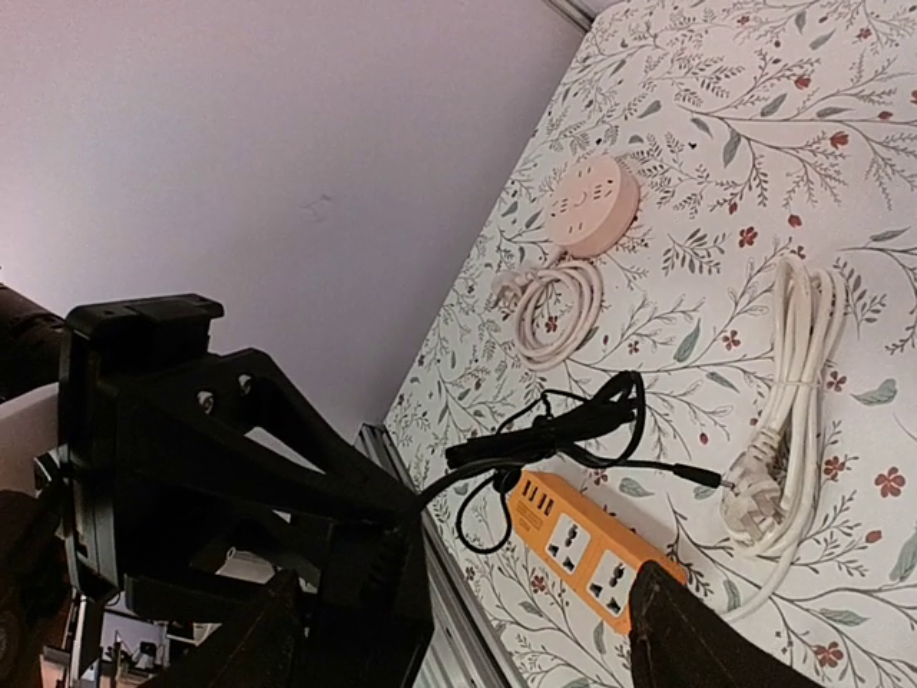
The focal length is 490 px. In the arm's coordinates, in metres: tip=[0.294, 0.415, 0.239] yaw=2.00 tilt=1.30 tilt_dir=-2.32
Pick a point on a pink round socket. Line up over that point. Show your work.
Pink round socket: pixel (596, 197)
Going straight down, the gripper lands at: (803, 582)
Gap right in the picture ≈ -0.045 m
Gap up in the picture ≈ 0.347 m
Picture right, in the arm's axes = (cos(yaw), sin(yaw)) = (cos(2.00), sin(2.00)) = (-0.416, 0.909)
Picture up, in the arm's axes = (-sin(yaw), cos(yaw)) = (-0.909, -0.416)
Move = gap right × picture right + gap up × picture up = -0.045 × (-0.416, 0.909) + 0.347 × (-0.909, -0.416) = (-0.297, -0.185) m
Goal = tip + move = (0.294, 0.415) + (-0.297, -0.185) = (-0.003, 0.230) m
Distance to move = √((-0.297)² + (-0.185)²) = 0.350 m
Lined up before moving (within 0.02 m)? 0.350 ≥ 0.02, so no
